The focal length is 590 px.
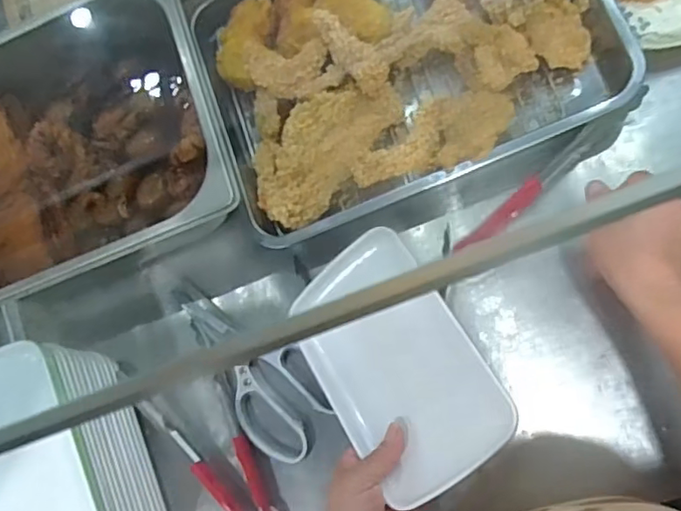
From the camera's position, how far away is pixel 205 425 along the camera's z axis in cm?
58.7

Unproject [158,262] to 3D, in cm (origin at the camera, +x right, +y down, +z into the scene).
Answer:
(-19.2, 1.1, 64.5)

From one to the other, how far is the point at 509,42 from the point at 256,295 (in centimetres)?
34.2

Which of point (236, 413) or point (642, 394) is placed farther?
point (236, 413)

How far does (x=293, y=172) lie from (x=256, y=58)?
0.360ft

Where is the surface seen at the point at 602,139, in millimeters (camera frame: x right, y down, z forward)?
(243, -105, 541)

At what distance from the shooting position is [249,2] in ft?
2.082

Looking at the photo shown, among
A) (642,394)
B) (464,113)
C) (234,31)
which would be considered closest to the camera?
(642,394)

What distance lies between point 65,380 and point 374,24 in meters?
0.448

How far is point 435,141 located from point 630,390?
0.288 meters

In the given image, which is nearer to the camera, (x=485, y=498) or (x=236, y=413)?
(x=485, y=498)

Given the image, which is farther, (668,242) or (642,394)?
(642,394)

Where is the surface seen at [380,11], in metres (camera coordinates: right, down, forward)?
(0.041, -0.231, 0.597)

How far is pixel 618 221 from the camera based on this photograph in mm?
427

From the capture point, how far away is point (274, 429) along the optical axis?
0.558 m

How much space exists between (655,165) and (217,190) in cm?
40.8

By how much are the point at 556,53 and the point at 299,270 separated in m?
0.314

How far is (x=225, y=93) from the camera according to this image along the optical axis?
2.119 feet

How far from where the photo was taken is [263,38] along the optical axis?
628 millimetres

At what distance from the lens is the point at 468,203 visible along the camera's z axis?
1.828 feet

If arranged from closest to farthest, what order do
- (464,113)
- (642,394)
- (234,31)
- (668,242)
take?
(668,242) → (642,394) → (464,113) → (234,31)

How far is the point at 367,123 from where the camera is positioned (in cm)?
56.1

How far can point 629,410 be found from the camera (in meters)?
0.493
